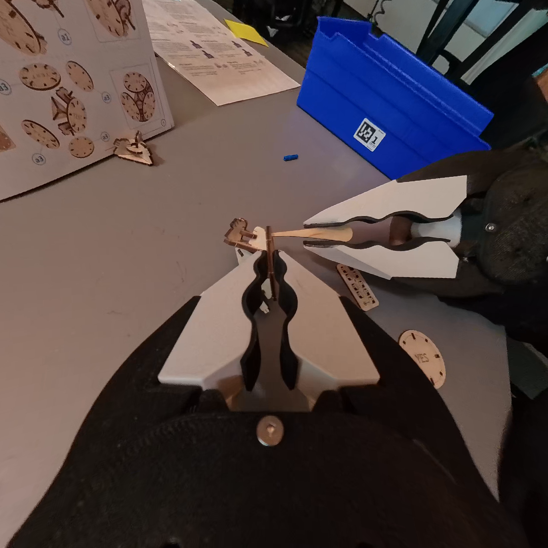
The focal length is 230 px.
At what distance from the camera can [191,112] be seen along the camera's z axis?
11.03 inches

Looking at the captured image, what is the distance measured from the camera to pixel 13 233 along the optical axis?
153mm

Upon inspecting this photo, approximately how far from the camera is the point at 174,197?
212mm

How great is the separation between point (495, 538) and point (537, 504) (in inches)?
9.49

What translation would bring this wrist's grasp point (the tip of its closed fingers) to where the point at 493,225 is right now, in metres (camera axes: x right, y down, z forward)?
(0.135, -0.015, -0.011)

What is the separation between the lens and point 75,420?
121mm

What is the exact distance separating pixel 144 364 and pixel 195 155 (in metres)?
0.24

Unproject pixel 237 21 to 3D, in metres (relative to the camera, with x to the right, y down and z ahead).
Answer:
(-0.077, -0.530, 0.483)

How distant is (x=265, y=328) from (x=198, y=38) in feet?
1.61

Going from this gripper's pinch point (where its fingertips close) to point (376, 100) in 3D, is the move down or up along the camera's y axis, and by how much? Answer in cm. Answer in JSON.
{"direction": "up", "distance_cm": 22.6}

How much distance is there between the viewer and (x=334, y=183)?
31.4cm

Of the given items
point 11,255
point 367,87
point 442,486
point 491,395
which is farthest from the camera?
point 367,87

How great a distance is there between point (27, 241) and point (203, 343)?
0.550ft

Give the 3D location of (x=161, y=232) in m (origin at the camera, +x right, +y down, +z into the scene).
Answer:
(-0.093, -0.035, 0.190)

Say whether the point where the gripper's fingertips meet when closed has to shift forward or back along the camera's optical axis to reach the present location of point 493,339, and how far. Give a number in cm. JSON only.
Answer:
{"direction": "forward", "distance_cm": 11.6}

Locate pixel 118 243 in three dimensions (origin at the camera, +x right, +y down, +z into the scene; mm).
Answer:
(-117, -23, 174)

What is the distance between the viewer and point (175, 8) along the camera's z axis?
40.3 centimetres

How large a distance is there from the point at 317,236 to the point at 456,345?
208 millimetres

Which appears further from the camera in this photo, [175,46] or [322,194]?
[175,46]

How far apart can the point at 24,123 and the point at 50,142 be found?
0.051 ft

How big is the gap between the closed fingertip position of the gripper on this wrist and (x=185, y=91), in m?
0.29

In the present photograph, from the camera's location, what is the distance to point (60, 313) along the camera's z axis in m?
0.14

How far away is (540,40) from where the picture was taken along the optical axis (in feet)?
3.93

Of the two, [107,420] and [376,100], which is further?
[376,100]

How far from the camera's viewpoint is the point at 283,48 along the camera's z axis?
93.96 inches

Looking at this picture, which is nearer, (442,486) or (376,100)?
(442,486)

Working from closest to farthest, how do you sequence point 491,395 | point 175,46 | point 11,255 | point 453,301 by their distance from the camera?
point 11,255
point 491,395
point 453,301
point 175,46
